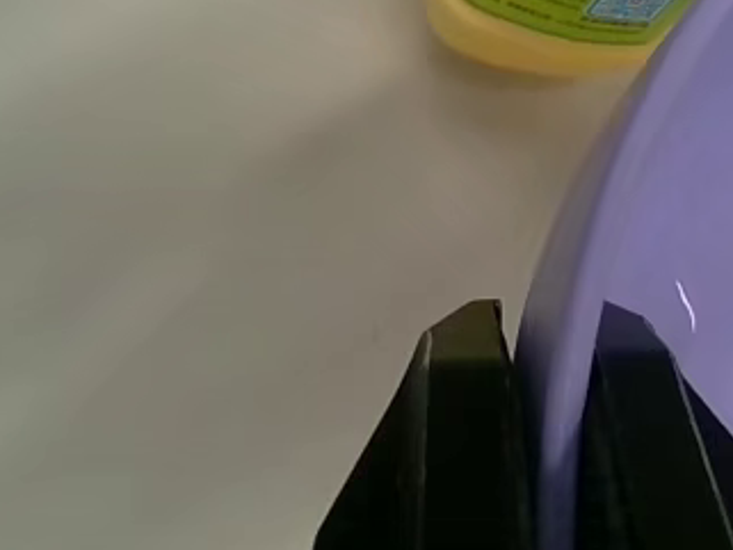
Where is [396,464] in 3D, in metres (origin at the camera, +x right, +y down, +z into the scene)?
(0.002, 0.014, 0.067)

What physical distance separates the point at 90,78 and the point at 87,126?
0.038ft

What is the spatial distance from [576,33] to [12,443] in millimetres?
143

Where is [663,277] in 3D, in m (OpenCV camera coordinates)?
(0.039, 0.000, 0.116)

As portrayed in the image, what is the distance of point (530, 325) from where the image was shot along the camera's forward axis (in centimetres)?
7.7

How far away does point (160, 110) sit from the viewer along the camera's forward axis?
21.4cm

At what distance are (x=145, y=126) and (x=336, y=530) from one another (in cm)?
16.5

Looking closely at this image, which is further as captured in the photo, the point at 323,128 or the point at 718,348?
the point at 323,128

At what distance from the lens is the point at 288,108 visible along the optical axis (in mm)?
217

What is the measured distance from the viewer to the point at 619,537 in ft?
0.20

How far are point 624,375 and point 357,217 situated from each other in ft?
0.48

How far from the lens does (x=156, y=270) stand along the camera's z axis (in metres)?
0.21

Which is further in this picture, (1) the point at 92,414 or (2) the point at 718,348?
(1) the point at 92,414

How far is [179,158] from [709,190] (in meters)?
0.13

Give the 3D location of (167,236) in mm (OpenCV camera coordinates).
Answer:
(-44, -9, 209)

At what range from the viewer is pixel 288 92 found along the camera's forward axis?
0.22 meters

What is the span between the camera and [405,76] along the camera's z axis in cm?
22.1

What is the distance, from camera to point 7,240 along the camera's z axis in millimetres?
206

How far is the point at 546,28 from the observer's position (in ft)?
0.58

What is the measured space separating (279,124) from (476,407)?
0.16 m
